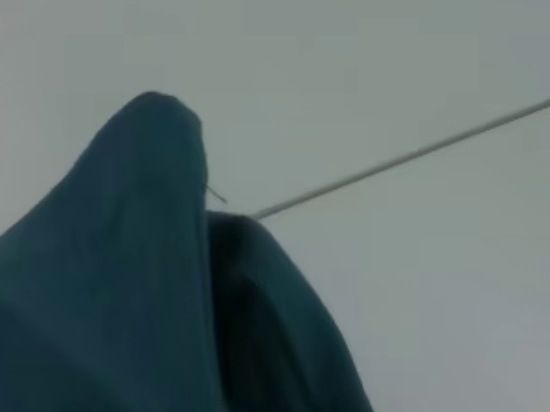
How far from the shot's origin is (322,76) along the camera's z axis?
1.839ft

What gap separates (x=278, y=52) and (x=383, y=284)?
143 mm

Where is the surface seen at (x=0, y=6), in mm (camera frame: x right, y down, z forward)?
(-130, -95, 522)

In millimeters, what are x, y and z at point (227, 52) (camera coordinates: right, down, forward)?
(-24, -76, 551)

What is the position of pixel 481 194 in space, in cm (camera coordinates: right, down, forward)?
(9.8, -0.6, 54.0)

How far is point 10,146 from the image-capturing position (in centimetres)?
47.0

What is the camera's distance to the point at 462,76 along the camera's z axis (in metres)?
0.59

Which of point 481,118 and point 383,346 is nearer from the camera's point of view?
point 383,346

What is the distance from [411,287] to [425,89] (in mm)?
133

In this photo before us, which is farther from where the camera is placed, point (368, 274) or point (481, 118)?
point (481, 118)

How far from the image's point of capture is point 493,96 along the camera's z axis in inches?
23.31

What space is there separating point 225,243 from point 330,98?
0.420 feet

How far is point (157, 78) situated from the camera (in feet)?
1.72

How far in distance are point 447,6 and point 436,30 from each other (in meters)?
0.03

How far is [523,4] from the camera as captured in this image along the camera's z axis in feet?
2.15

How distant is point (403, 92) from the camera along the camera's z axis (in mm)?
572

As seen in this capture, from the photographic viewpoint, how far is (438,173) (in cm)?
54.0

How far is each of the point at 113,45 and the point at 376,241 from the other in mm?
156

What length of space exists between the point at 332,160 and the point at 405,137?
0.157ft

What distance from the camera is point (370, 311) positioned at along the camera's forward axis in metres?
0.47
